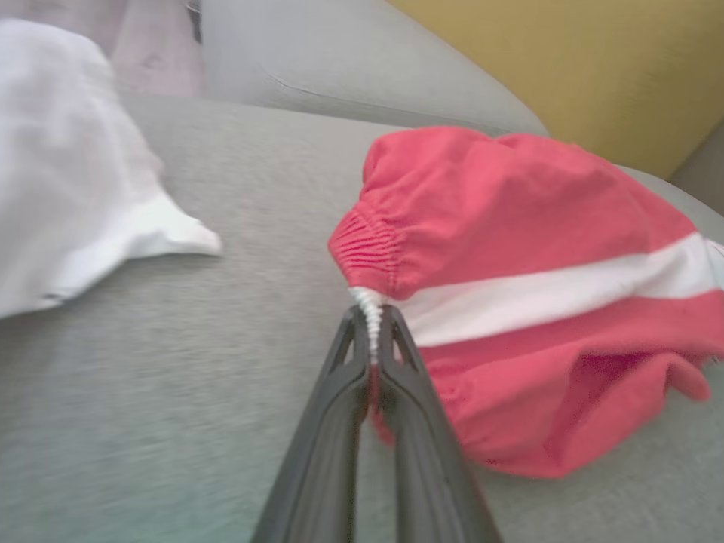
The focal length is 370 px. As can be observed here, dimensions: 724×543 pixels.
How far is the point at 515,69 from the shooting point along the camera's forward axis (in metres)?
0.806

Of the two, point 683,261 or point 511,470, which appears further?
point 683,261

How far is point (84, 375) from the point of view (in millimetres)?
111

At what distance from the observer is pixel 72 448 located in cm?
9.8

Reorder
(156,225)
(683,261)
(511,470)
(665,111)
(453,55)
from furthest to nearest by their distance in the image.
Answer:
1. (453,55)
2. (665,111)
3. (683,261)
4. (156,225)
5. (511,470)

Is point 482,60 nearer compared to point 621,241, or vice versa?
point 621,241

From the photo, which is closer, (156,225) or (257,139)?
(156,225)

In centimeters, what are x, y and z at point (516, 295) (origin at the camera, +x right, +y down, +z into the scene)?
(6.0, 0.9, 14.1)

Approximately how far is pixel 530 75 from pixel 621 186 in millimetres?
743

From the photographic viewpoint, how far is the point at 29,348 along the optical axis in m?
0.112

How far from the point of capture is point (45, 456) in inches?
3.72

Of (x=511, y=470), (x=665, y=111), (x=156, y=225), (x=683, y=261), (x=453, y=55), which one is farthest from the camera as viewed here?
(x=453, y=55)

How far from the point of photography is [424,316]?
125mm

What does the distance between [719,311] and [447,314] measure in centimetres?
17.7

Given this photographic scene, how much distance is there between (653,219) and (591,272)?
0.098 metres

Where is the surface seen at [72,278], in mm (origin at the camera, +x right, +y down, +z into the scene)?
(-96, 2, 122)

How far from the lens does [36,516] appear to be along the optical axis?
3.37 inches

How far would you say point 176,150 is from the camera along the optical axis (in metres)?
0.209

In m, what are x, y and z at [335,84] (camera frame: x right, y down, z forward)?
(-0.035, -0.246, 0.496)

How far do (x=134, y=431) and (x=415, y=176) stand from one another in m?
0.114

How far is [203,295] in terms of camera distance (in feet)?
0.468

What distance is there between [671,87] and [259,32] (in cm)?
68.3

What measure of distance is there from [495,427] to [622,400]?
56mm
